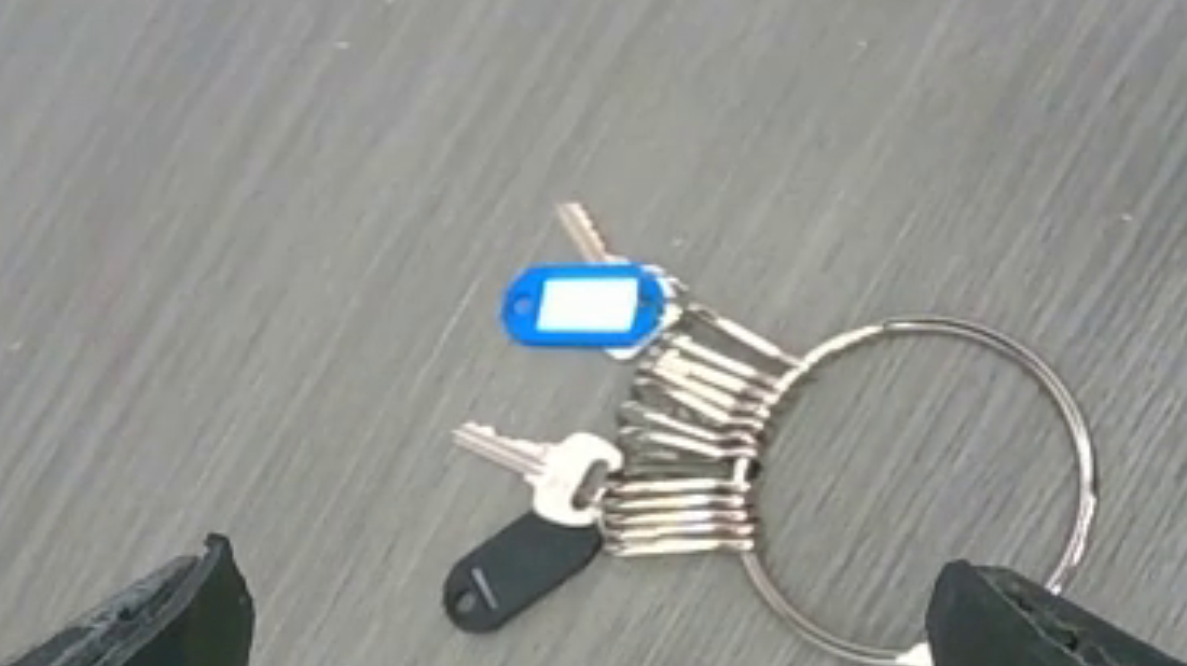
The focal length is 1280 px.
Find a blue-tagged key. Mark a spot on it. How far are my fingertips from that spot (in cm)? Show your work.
Where the fingertips would meet: pixel (599, 599), depth ≈ 14.9 cm
Blue-tagged key: pixel (554, 305), depth ≈ 34.3 cm
Ahead = object depth - fingertip depth = 34.3 - 14.9 = 19.4 cm
Right of the fingertips ≈ -1.6 cm
Down from the fingertips ≈ -5.5 cm
Distance = √(ahead² + right² + down²) = √(19.4² + (-1.6)² + (-5.5)²) = 20.2 cm
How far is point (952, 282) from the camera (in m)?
0.302
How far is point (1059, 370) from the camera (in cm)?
28.7
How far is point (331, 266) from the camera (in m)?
0.382
